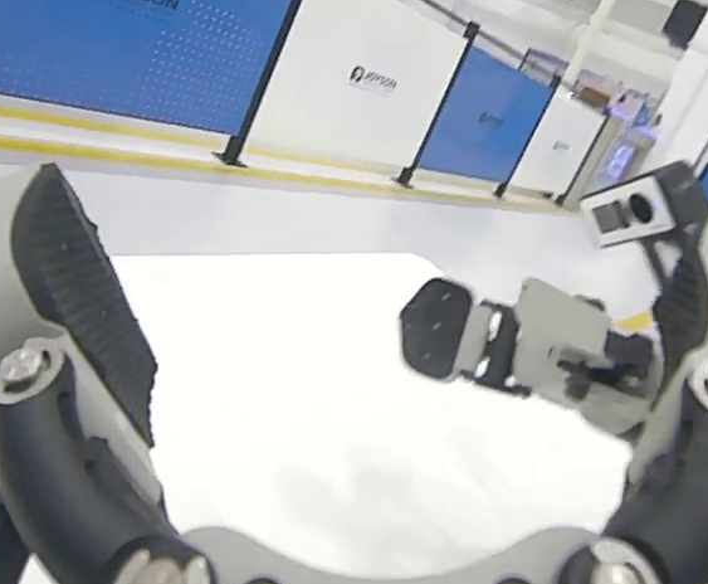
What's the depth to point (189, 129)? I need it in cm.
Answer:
Roughly 262.5 centimeters from the viewpoint.
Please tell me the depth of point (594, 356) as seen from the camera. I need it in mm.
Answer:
309 millimeters, roughly.
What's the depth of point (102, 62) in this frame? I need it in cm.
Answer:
217.1 centimeters or so.
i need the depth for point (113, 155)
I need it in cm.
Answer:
229.3 centimeters.
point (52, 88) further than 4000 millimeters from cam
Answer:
no
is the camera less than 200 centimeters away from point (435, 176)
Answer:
no
